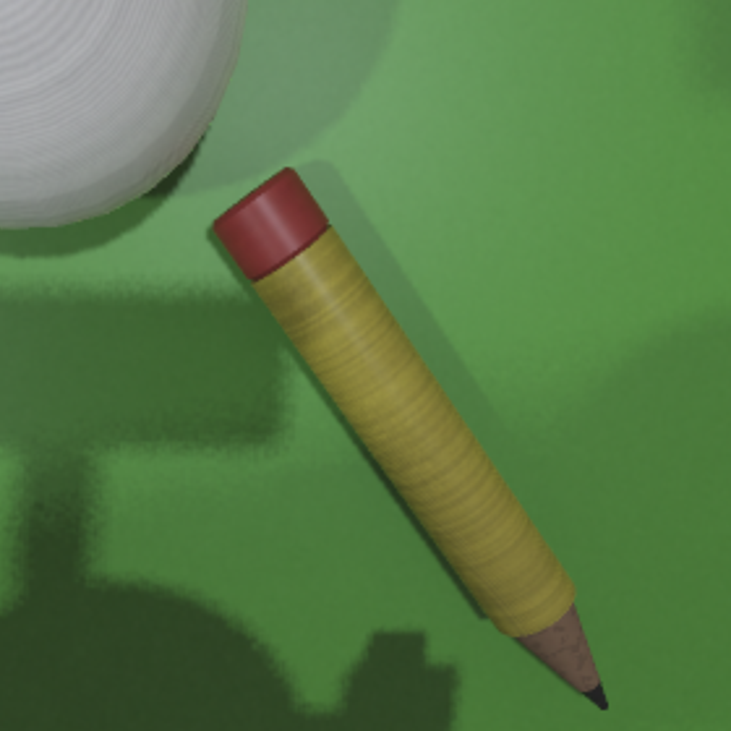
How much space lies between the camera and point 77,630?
177 millimetres

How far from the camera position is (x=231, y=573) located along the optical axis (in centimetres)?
18.2

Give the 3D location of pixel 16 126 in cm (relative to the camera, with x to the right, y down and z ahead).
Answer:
(-4.2, -2.9, 10.5)

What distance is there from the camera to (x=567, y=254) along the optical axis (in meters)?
0.185

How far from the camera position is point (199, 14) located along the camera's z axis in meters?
0.113

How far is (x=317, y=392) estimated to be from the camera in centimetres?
17.9

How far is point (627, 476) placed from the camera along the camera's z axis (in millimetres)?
196

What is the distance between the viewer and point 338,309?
0.521 feet

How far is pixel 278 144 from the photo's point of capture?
0.556ft

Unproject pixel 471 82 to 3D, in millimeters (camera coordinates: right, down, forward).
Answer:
(18, -52, 175)

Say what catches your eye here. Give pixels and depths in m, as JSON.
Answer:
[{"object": "marker", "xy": [405, 421], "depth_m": 0.165}]
